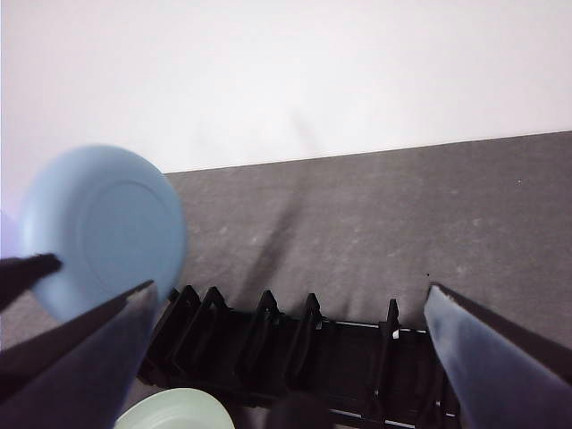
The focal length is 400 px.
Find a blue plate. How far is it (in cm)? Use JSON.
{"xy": [102, 209], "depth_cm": 33.2}
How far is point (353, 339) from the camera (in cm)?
48.4
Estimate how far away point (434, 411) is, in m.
0.339
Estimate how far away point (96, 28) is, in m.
0.782
